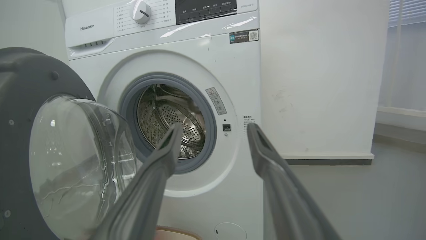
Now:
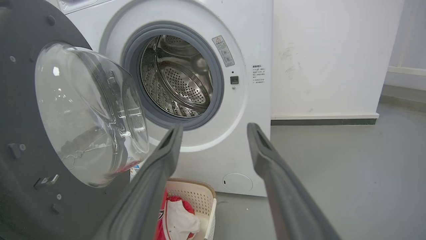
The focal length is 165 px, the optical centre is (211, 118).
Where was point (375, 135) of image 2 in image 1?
[372, 176]
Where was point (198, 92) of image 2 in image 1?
[193, 129]
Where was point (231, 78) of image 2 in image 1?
[224, 125]
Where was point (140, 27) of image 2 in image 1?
[139, 76]
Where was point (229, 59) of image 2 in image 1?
[221, 108]
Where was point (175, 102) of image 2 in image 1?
hidden
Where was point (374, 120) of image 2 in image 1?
[370, 161]
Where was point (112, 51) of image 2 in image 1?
[111, 95]
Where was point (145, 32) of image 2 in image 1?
[143, 80]
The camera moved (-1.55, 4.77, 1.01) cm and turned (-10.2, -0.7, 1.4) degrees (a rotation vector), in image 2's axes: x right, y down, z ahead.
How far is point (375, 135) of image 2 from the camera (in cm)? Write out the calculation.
Same point in image 1: (372, 176)
Lens distortion: too large to triangulate
Estimated depth ≈ 88.0 cm
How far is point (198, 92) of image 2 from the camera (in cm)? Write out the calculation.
Same point in image 1: (193, 129)
Lens distortion: small
With the camera's turn undone = (193, 129) rotated by (10.2, 0.7, -1.4) degrees = (195, 100)
Shift in y = 100 - 92 = 8 px, too small to triangulate
Estimated depth ≈ 91.3 cm
